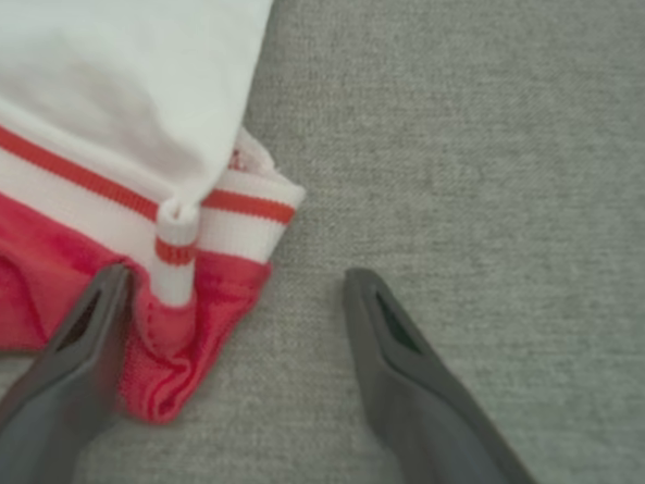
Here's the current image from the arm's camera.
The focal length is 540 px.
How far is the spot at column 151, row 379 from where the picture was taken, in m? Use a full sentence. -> The camera is separated from the spot at column 151, row 379 by 0.087 meters.
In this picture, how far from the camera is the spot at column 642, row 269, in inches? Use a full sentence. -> From the viewpoint of this photo, the spot at column 642, row 269 is 4.4 inches away.
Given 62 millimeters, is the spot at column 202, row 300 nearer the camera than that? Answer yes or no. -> no
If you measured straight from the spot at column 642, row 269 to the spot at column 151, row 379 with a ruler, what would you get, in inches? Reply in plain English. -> Straight-line distance, the spot at column 642, row 269 to the spot at column 151, row 379: 3.6 inches.
